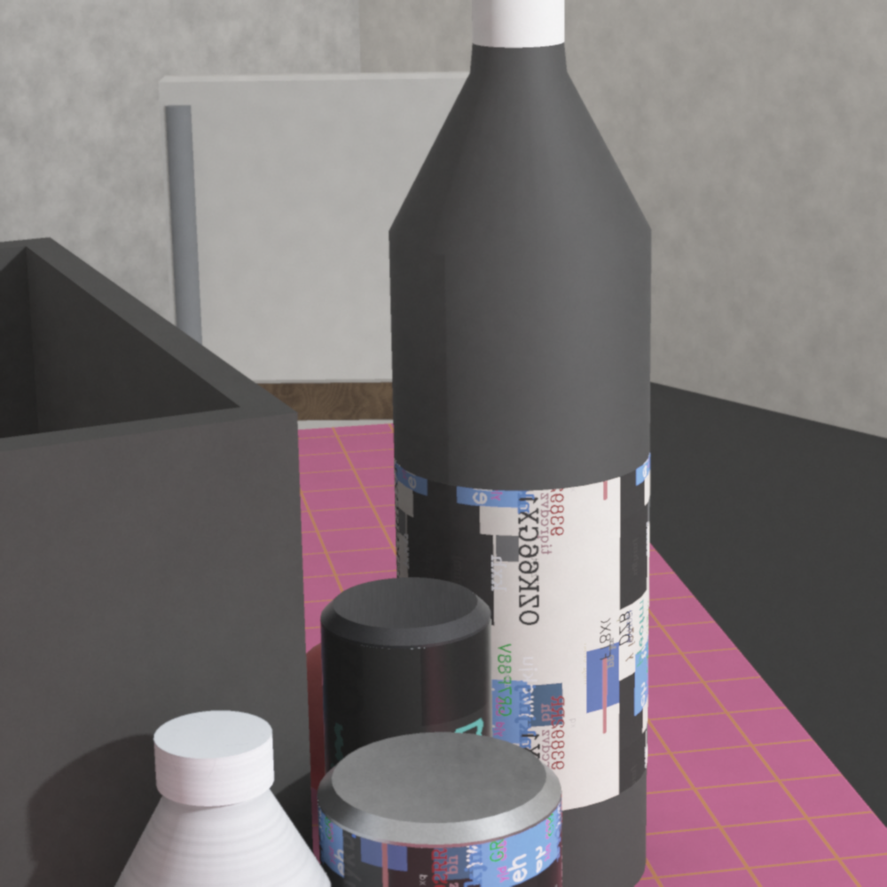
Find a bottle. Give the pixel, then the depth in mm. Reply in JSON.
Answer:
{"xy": [534, 419], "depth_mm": 753}

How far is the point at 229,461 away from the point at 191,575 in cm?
3.2

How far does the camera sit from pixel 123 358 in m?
0.73

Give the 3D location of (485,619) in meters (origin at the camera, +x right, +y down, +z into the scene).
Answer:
(0.013, 0.054, 0.716)

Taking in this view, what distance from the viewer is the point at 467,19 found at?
15.330 feet

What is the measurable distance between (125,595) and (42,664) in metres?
0.03

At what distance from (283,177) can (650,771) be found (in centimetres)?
169.0

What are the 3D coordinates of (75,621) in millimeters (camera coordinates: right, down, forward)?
(-96, 46, 606)

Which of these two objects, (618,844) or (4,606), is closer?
(4,606)

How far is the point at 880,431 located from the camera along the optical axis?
4131mm

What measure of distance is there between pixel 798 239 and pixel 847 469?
1.541ft

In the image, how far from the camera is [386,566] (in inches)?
45.36

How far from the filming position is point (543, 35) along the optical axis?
74.8cm

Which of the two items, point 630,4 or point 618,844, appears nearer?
point 618,844

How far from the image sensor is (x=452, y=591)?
2.399ft

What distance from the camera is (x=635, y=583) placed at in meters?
0.79

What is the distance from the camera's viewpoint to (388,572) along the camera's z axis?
114.4 cm

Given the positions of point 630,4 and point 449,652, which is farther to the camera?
point 630,4
